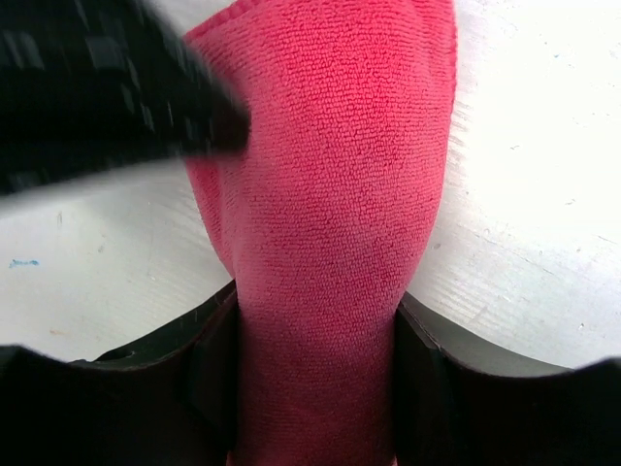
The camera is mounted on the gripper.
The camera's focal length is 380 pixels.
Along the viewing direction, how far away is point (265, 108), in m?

The depth is 0.095 m.

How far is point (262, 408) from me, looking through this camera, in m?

Depth: 0.104 m.

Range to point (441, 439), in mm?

Roughly 74 mm.

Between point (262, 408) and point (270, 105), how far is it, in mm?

80 mm

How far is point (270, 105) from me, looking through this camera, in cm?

Maybe 9.5 cm.

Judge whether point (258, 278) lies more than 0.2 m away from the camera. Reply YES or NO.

NO

